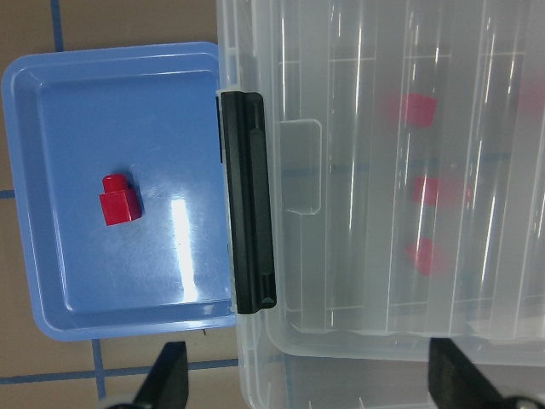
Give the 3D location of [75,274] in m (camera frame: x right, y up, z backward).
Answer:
(-0.246, -0.087, -0.481)

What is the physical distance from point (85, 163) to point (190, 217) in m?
0.139

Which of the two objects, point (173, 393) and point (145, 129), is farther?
point (145, 129)

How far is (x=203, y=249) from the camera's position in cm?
48.2

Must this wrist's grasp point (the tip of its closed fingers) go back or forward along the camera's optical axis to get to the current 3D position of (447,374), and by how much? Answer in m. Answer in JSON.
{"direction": "back", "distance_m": 0.031}

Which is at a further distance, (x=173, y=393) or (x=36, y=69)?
(x=36, y=69)

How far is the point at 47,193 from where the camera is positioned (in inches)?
18.39

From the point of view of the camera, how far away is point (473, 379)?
115mm

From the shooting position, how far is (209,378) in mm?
500

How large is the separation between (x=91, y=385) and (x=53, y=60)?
0.394 meters

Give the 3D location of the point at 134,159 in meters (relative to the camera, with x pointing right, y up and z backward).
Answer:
(-0.169, 0.052, -0.470)

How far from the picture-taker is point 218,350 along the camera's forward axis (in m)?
0.496

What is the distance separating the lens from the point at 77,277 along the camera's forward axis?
0.481 meters

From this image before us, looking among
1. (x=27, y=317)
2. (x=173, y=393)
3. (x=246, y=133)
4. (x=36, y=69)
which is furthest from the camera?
(x=27, y=317)

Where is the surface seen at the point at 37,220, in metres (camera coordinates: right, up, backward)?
(-0.276, -0.019, -0.453)

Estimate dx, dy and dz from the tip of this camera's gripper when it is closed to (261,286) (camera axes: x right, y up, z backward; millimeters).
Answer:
(-24, -8, -156)

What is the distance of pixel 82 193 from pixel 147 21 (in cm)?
21.6

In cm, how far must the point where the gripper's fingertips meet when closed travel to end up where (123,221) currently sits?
34.5

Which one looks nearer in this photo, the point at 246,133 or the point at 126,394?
the point at 246,133

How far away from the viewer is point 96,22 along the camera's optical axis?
0.454 m

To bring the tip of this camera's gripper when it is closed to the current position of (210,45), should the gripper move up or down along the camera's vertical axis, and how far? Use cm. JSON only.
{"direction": "up", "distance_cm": 23.3}

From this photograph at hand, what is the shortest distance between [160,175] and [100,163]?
72mm

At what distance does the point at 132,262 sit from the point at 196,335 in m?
0.121

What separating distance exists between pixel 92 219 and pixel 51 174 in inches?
2.79

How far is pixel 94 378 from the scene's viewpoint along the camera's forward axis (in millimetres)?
497

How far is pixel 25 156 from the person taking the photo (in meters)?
0.442

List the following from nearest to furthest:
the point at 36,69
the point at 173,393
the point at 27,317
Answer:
the point at 173,393, the point at 36,69, the point at 27,317
